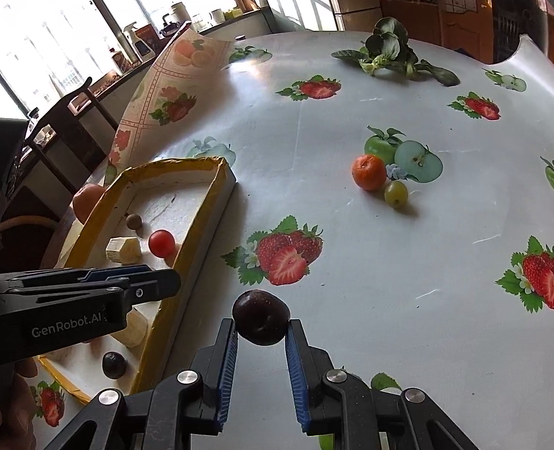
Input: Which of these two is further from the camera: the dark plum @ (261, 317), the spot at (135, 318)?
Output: spot at (135, 318)
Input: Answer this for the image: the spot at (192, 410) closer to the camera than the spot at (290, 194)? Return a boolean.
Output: true
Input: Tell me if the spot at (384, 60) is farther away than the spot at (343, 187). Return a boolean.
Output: true
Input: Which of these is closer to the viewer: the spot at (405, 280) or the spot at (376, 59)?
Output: spot at (405, 280)
